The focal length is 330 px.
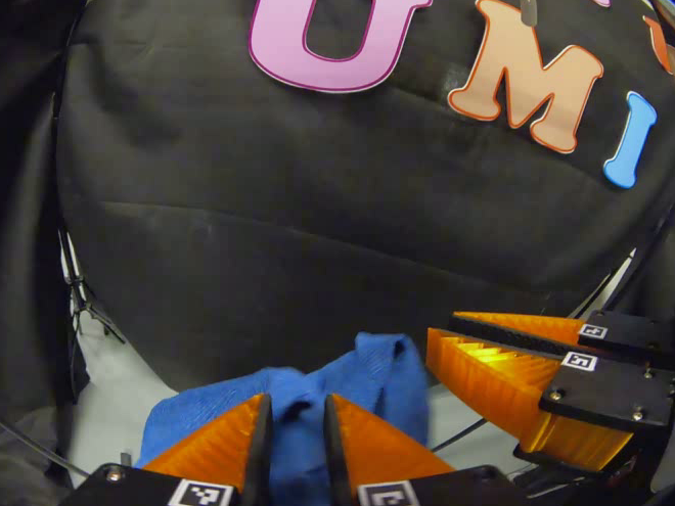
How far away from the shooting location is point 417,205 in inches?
22.11

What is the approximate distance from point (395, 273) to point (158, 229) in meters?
0.462

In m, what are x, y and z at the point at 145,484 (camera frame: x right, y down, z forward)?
(-0.047, 0.068, 0.053)

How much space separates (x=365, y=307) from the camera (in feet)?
2.218

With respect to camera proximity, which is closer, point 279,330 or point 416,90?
point 416,90

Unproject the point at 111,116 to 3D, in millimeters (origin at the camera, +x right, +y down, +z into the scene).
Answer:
(-382, -276, 421)

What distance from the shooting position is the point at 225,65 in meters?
0.417

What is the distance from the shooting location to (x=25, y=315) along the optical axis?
16.69 inches

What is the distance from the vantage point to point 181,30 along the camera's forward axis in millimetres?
377

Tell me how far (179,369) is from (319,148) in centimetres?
71.6

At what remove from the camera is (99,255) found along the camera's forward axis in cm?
54.8

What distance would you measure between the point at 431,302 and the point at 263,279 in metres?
0.365

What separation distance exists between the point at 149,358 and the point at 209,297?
1.096ft

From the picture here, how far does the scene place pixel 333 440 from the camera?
10.2 cm

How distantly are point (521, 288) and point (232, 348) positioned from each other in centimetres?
70.3

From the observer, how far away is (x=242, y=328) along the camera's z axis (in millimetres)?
674

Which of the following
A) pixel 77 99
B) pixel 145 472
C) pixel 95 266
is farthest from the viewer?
pixel 95 266

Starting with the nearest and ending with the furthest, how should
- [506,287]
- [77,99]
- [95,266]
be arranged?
[77,99] < [95,266] < [506,287]

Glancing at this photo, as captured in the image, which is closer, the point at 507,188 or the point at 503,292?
the point at 507,188

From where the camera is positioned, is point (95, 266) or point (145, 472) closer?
point (145, 472)

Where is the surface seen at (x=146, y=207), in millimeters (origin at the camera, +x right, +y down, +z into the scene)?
(-336, -95, 504)

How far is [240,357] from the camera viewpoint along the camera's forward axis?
72.6 cm

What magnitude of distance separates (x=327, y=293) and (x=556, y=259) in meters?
0.544
